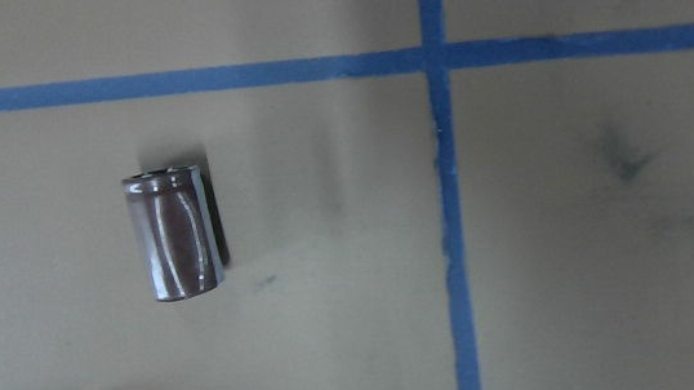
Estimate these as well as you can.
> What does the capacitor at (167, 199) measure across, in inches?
about 1.1 inches
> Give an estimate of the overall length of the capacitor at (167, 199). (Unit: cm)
about 5.2 centimeters
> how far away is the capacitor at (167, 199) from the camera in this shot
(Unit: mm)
about 234 millimeters
